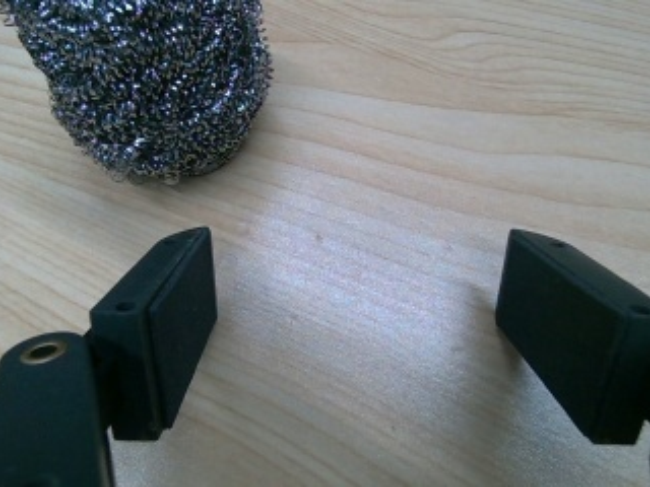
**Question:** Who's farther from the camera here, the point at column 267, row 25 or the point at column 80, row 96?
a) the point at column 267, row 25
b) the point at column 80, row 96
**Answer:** a

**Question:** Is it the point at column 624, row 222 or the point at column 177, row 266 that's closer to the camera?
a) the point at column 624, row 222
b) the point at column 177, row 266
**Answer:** b

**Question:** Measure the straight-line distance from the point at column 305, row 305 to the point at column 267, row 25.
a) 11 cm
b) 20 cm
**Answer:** a

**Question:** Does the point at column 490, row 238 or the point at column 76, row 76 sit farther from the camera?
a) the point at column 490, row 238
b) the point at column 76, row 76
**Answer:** a

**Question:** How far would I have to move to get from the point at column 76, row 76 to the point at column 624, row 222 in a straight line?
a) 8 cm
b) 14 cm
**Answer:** b

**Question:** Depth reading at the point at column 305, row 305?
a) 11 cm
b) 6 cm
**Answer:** a

